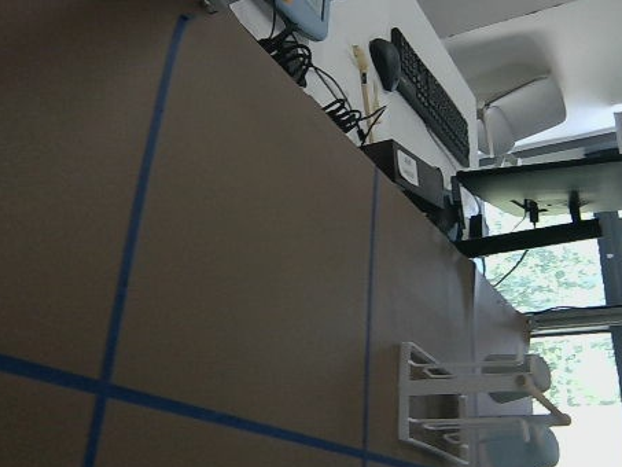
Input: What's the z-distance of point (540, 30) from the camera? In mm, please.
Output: 2309 mm
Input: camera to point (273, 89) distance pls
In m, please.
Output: 0.744 m
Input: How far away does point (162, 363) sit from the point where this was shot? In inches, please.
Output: 21.2 in
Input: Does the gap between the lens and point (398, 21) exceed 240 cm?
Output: No
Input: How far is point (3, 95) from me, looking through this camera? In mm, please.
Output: 436 mm
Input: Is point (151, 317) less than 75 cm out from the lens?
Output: Yes
